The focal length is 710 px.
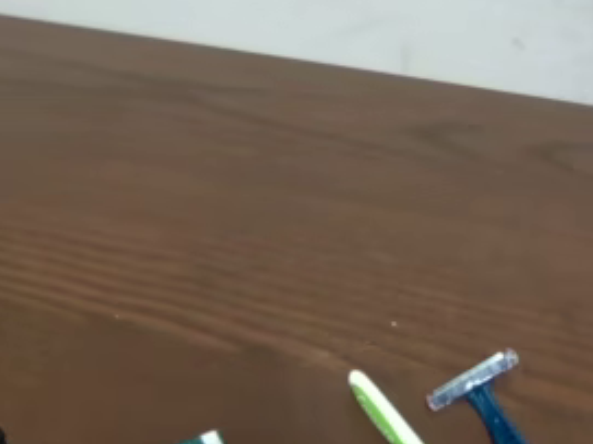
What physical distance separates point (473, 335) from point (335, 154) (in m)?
0.186

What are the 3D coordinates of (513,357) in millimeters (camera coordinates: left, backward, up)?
(-102, -331, -64)

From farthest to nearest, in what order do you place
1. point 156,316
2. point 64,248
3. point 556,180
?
point 556,180, point 64,248, point 156,316

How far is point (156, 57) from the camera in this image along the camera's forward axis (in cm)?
61.2

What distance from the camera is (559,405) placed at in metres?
0.317

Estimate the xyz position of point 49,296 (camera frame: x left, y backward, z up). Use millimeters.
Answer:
(122, -361, -37)

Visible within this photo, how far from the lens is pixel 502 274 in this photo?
0.393 metres

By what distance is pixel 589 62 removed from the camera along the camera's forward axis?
56.2 cm

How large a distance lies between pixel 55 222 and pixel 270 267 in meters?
0.128

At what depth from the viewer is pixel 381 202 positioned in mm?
447

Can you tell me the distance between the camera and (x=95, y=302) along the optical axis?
35.9cm

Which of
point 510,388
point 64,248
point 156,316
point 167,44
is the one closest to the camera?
point 510,388

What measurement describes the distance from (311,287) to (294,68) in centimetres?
28.4

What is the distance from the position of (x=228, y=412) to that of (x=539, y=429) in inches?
5.31

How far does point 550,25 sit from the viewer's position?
55.3 cm

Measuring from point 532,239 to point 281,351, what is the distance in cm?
17.9

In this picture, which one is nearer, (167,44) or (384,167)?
(384,167)

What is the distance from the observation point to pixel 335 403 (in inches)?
12.32

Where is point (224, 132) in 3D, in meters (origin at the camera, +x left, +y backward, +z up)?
(0.051, -0.509, 0.064)

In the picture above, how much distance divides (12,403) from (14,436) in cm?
1.8

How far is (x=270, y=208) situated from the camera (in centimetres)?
43.4

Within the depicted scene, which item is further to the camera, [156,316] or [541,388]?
[156,316]

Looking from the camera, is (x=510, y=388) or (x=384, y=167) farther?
(x=384, y=167)
